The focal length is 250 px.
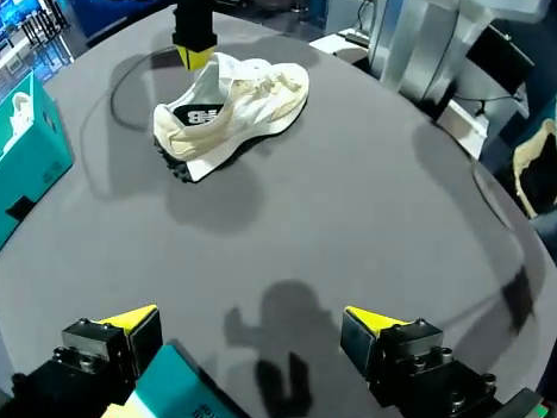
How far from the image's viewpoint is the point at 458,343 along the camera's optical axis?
10.31 inches

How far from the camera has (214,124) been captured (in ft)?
1.000

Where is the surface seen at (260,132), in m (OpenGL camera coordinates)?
(-0.028, 0.120, -0.383)

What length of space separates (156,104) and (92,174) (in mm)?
191

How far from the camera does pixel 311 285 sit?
302 millimetres

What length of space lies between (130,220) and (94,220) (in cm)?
7.5

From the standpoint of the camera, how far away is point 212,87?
33.2 cm

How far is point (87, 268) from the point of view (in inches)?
11.62

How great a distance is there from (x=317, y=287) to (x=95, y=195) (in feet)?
1.255

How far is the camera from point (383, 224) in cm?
33.9

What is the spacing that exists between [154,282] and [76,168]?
0.303 meters

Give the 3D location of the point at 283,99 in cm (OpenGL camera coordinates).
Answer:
(1.0, 17.3, -37.2)

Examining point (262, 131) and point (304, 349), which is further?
point (262, 131)

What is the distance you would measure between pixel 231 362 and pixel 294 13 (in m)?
2.932

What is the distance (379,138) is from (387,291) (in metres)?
0.257

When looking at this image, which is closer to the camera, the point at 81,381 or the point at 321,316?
the point at 81,381

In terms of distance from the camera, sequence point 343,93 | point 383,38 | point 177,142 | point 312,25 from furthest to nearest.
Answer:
point 312,25, point 383,38, point 343,93, point 177,142

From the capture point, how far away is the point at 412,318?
28.2 centimetres

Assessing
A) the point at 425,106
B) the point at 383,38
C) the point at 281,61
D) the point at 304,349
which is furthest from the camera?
the point at 425,106

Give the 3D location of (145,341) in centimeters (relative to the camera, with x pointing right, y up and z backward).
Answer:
(-5.3, -5.3, -8.0)

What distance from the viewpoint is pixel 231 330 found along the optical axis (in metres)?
0.275

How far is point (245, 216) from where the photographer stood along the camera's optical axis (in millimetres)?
340
